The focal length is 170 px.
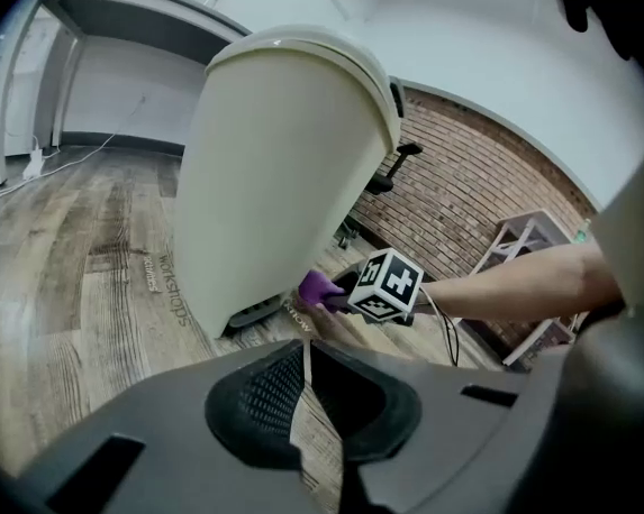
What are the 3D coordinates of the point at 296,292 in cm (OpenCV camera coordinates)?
(-6.8, 9.4, 44.0)

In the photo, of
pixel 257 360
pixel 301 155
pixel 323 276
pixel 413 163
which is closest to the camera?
pixel 257 360

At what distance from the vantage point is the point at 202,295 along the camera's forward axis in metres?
0.205

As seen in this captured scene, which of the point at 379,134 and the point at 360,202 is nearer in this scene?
the point at 379,134

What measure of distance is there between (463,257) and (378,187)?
85.8 centimetres

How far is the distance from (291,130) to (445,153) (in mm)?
1528

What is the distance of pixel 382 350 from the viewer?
0.419 metres

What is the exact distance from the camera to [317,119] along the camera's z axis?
0.355 feet

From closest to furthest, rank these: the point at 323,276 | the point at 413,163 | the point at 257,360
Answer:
the point at 257,360 → the point at 323,276 → the point at 413,163

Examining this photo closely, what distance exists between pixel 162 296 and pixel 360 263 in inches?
15.18

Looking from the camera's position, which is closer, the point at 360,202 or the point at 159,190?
the point at 159,190

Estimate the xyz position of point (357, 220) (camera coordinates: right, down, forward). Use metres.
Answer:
(0.323, -0.326, 1.498)

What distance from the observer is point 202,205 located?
0.156 m

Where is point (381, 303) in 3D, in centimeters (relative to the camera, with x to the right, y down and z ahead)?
(7.9, 6.1, 21.6)

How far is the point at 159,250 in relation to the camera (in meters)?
0.293

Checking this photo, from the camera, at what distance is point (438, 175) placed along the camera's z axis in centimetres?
110.8

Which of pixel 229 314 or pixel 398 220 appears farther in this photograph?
pixel 398 220

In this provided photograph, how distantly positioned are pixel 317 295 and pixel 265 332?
0.132 m

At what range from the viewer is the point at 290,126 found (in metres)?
0.109

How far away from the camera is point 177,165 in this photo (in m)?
0.782

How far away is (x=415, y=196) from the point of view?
1.223 m

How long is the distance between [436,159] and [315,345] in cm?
156.5

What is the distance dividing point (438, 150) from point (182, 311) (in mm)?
1702
